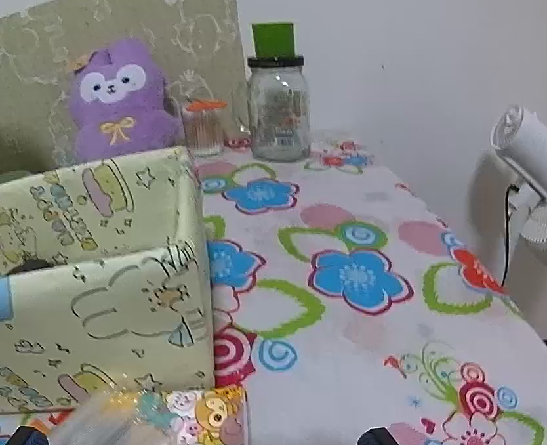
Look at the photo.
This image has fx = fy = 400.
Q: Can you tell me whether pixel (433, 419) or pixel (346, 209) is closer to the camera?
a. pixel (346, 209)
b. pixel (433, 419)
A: b
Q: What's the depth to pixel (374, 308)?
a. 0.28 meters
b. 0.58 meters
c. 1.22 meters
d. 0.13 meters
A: a
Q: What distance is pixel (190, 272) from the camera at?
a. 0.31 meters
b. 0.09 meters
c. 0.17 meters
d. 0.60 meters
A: c
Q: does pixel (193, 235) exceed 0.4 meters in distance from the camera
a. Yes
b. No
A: b
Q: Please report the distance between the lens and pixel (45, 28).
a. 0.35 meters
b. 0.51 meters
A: b
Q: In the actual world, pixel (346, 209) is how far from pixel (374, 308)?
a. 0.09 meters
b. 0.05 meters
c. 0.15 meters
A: c
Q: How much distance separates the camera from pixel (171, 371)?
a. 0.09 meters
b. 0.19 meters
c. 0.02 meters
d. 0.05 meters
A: b
